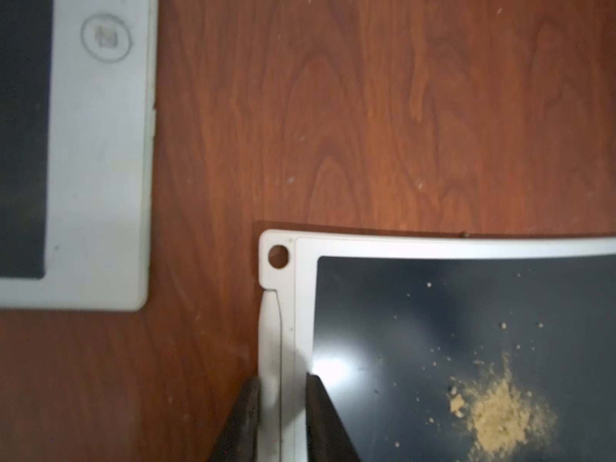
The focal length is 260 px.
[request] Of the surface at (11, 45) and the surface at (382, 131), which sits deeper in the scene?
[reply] surface at (382, 131)
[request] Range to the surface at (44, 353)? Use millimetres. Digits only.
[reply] 70
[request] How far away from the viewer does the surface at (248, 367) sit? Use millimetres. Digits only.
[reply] 92
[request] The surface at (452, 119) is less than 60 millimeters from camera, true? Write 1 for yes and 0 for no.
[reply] 0
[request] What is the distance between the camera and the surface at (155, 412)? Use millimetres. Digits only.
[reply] 81
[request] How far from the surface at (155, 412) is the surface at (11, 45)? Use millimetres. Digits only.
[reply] 113
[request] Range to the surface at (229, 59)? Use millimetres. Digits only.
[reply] 91
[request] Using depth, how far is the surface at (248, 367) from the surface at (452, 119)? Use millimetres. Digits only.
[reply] 131
